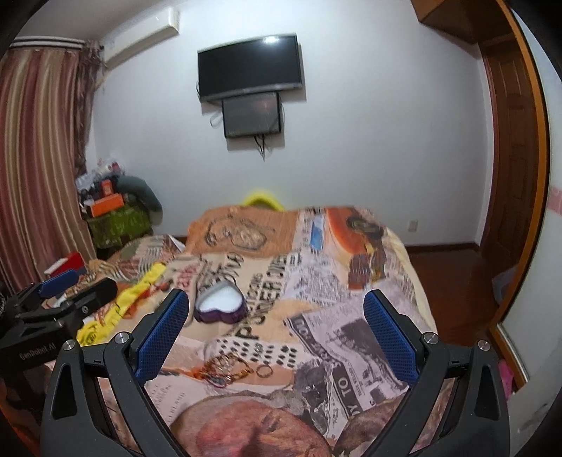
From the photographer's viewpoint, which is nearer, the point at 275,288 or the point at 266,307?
the point at 266,307

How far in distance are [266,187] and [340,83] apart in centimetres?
93.9

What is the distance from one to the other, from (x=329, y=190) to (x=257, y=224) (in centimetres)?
83.1

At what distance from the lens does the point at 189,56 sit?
119.0 centimetres

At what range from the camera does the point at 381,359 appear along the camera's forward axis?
261 millimetres

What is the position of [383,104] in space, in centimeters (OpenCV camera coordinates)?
(77.2, -90.5, 119.4)

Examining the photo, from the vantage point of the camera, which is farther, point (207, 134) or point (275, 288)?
point (207, 134)

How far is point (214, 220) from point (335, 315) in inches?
22.77

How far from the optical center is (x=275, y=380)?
0.755 ft

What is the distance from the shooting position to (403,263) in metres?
0.581

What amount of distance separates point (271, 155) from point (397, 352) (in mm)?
1507

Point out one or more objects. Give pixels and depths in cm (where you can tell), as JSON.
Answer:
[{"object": "bangles", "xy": [225, 367]}, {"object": "box", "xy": [220, 304], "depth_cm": 39.8}]

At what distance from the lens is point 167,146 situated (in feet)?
4.937

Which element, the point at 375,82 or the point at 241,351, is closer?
the point at 241,351

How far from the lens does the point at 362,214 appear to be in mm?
831

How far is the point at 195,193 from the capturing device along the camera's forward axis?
163.4 centimetres

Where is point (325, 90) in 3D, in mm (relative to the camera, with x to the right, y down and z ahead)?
(354, -968, 1223)

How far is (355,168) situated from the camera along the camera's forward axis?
1.416 m
